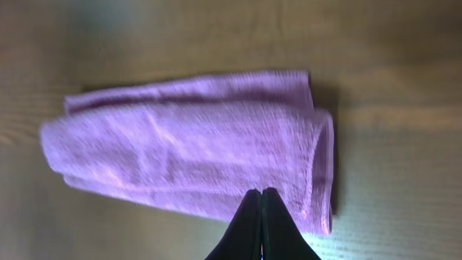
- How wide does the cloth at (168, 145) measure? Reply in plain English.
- The width of the cloth at (168, 145) is 12.3cm.
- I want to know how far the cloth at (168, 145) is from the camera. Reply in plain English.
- From where the picture was taken, the cloth at (168, 145) is about 24.4cm away.
